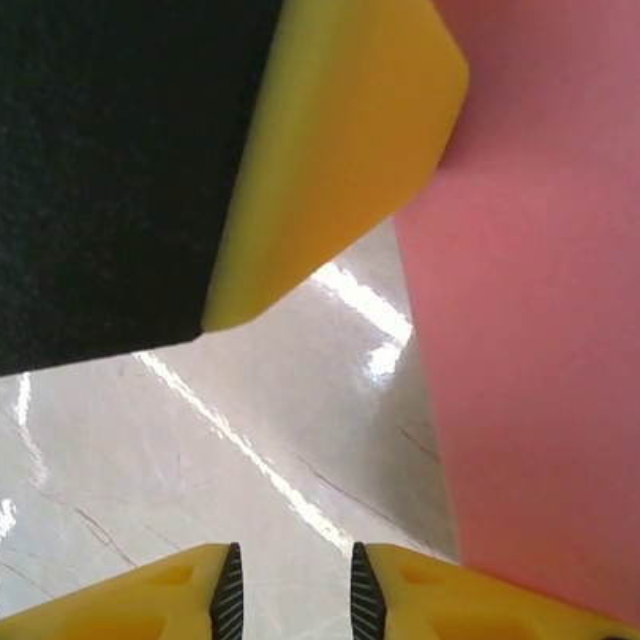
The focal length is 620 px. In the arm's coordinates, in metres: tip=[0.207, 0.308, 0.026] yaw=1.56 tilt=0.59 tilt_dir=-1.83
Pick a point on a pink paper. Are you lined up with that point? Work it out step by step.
Pink paper: pixel (601, 236)
Spot straight below the gripper: (351, 516)
Error right in the picture ≈ 0.032 m
Error up in the picture ≈ 0.050 m
Picture right, in the arm's axes = (cos(yaw), sin(yaw)) = (cos(1.56), sin(1.56)) = (0.011, 1.000)
Picture up, in the arm's axes = (-sin(yaw), cos(yaw)) = (-1.000, 0.011)
Move = error right × picture right + error up × picture up = 0.032 × (0.011, 1.000) + 0.050 × (-1.000, 0.011) = (-0.050, 0.033) m
Target = tip + move = (0.207, 0.308) + (-0.050, 0.033) = (0.157, 0.341) m
Distance to move = √((-0.050)² + 0.033²) = 0.060 m
Lined up (within 0.02 m)? 0.060 ≥ 0.02, so no
